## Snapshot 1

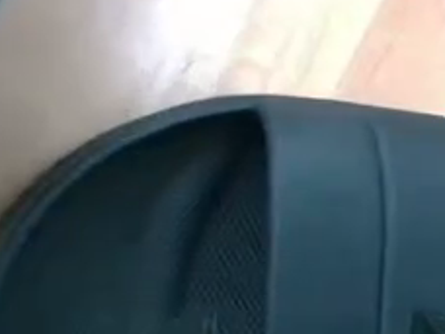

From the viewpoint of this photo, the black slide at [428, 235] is 12.3 cm away.
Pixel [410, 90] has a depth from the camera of 18.8 cm.
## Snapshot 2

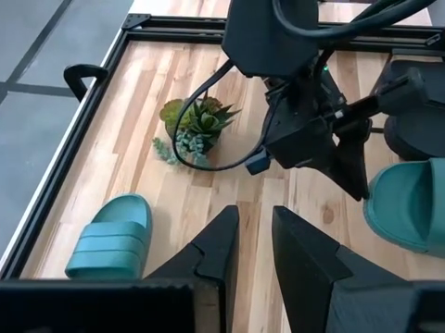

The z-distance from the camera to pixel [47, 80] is 206.4 cm.
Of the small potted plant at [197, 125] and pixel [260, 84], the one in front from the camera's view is the small potted plant at [197, 125].
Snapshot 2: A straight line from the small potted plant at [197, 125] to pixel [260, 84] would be 22.3 cm long.
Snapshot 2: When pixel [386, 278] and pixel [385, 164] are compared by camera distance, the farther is pixel [385, 164].
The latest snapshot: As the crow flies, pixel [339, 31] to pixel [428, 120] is 23.3 cm.
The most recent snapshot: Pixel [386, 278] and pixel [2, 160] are 211.9 cm apart.
